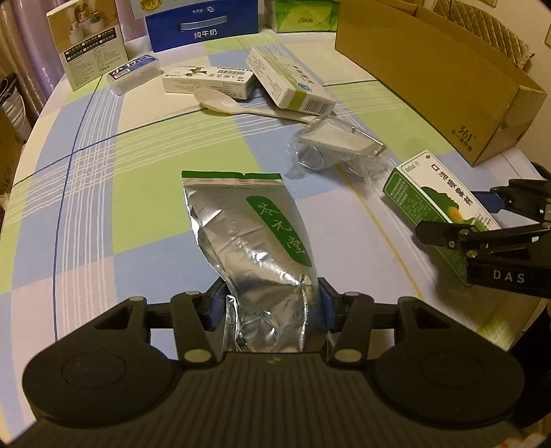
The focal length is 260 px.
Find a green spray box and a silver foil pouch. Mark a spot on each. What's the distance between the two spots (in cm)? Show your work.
Green spray box: at (423, 189), depth ≈ 17.5 cm
Silver foil pouch: at (247, 226), depth ≈ 13.9 cm
Offset across the image ≈ 13.4 cm
Depth offset = 17.5 − 13.9 = 3.6 cm
Total distance = √(offset across the image² + depth offset²) = √(13.4² + 3.6²) = 13.9 cm
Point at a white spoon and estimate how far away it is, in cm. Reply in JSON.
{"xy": [213, 100], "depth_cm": 29.4}
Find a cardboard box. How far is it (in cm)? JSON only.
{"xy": [236, 83], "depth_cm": 28.4}
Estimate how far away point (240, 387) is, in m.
0.05
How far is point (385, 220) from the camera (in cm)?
20.9
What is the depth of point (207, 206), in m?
0.15
